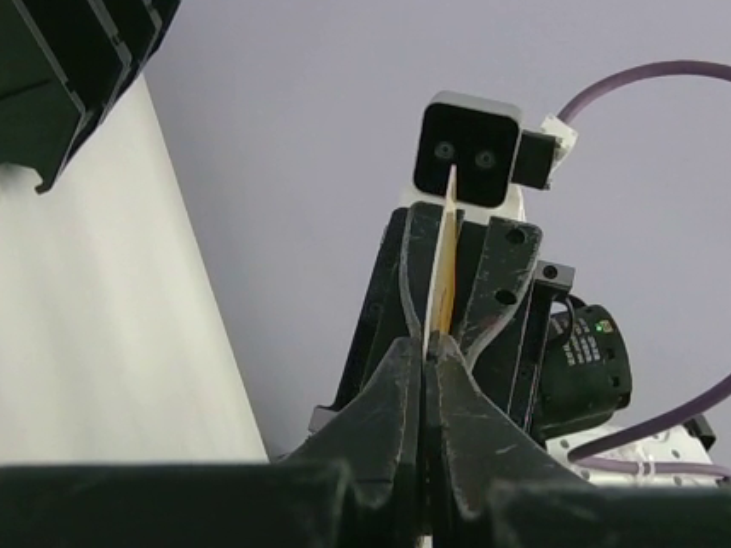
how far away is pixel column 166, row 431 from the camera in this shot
0.559m

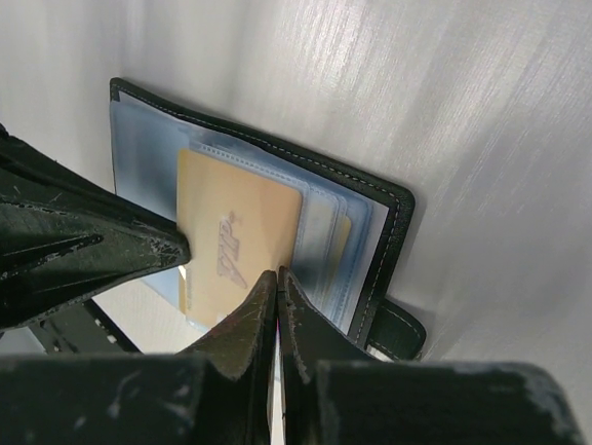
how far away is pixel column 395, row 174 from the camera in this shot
0.124m

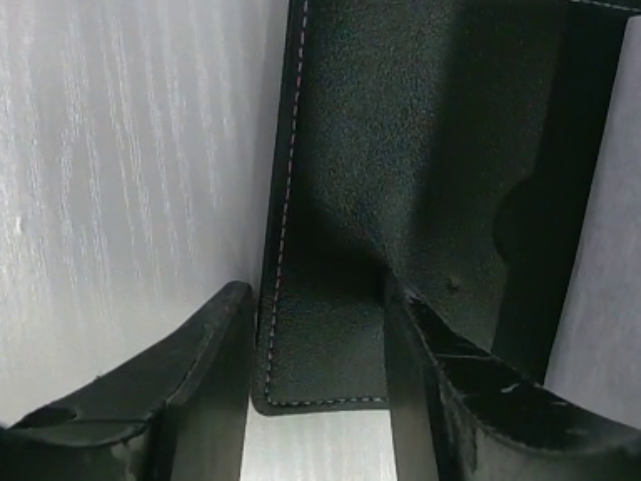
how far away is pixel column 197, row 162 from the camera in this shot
0.140m

